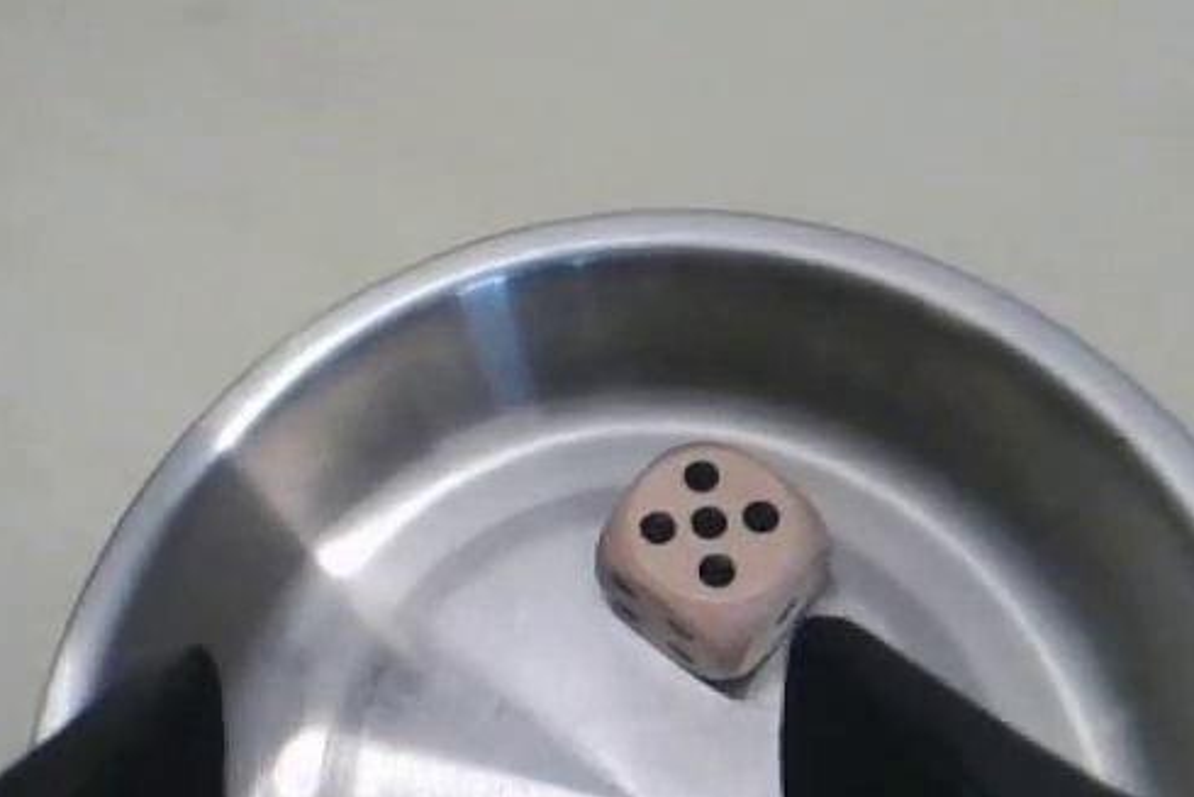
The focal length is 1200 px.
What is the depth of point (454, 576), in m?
0.23
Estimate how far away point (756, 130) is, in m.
0.27
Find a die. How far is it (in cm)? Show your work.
Position in the image: (712, 549)
Edges: (647, 637), (778, 473)
Size in the image = √((778 − 647)² + (637 − 473)²) = 210 px
Actual size ≈ 3.6 cm
Distance from the camera = focal length × actual size ÷ size in the image = 1200 × 3.6 ÷ 210 = 20.6 cm
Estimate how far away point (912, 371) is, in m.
0.20
